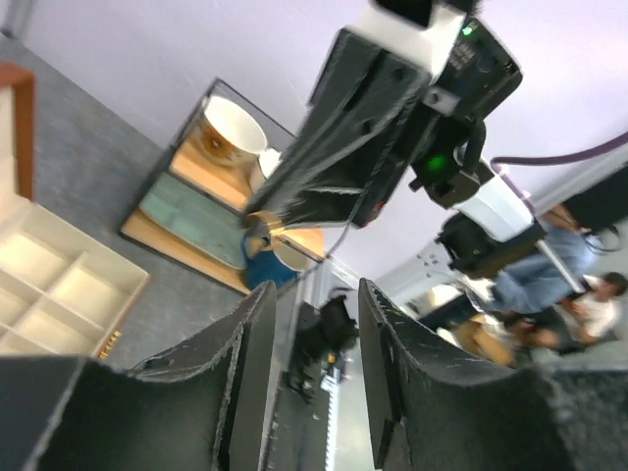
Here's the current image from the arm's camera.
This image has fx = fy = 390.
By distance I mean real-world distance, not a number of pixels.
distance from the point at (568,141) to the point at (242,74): 0.668 metres.
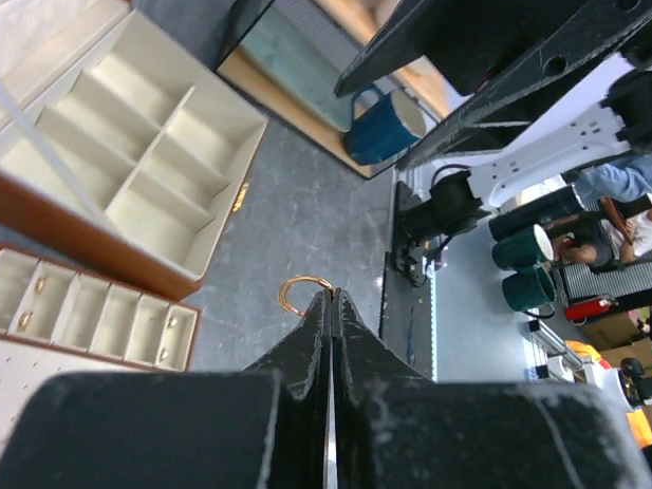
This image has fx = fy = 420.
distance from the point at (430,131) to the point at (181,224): 0.287 metres.
